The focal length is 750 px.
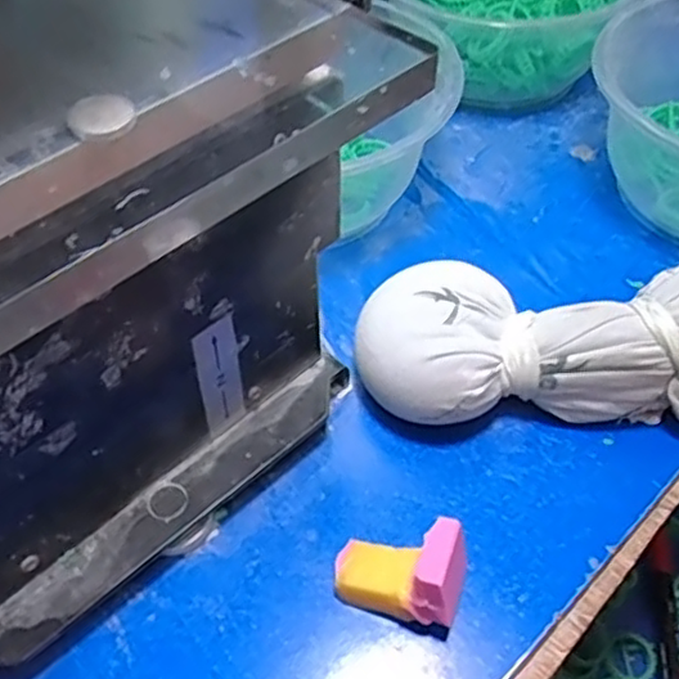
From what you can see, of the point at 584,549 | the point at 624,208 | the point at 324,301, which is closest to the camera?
the point at 584,549

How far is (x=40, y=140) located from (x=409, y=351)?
0.478ft

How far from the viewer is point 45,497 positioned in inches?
7.98

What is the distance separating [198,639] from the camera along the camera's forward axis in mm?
223

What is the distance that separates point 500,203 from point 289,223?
0.552 ft

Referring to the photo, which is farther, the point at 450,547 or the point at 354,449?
the point at 354,449

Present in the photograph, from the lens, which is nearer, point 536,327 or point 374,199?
point 536,327

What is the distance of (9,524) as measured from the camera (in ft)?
0.65

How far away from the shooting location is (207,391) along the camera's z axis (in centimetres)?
23.0

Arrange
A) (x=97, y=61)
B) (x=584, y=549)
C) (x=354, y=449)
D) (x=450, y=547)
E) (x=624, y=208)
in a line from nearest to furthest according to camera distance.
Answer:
(x=97, y=61), (x=450, y=547), (x=584, y=549), (x=354, y=449), (x=624, y=208)

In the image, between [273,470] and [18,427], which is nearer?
[18,427]

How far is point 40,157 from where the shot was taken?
0.420 ft

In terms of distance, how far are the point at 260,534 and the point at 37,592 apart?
69mm

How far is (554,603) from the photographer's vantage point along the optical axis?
0.23 m

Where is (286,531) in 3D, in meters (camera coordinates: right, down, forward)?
(-0.018, 0.063, 0.245)

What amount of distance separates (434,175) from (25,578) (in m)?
0.25

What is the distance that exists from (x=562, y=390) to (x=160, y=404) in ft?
0.43

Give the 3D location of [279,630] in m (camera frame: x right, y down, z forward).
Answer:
(-0.018, 0.087, 0.224)

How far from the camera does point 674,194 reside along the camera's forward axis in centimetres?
32.7

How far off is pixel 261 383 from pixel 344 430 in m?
0.04

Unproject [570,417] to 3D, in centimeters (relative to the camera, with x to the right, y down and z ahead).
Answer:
(8.0, 2.7, 26.4)

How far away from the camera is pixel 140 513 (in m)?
0.23

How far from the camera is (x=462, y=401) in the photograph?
24.7 centimetres
